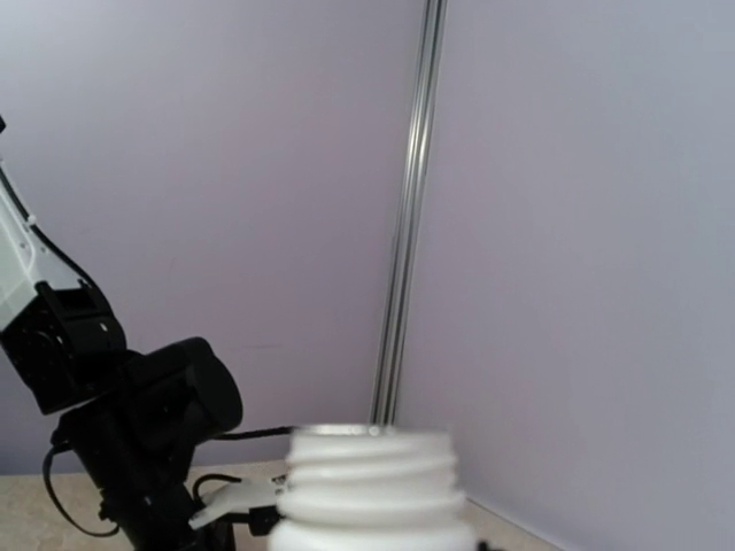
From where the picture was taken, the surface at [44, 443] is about 73.7 centimetres away.
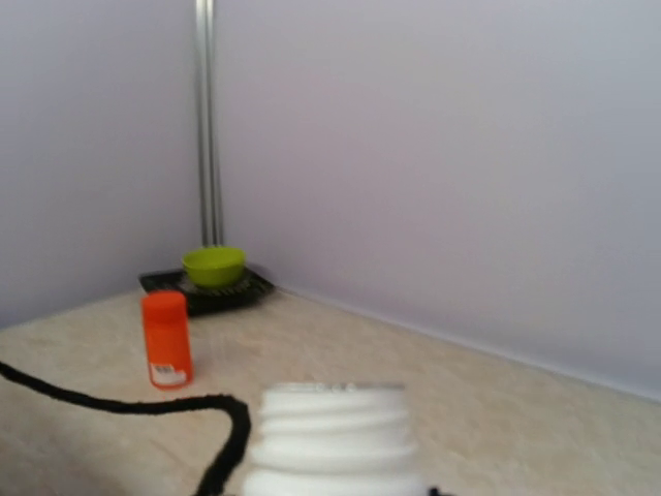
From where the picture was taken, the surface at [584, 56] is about 56.1 centimetres away.
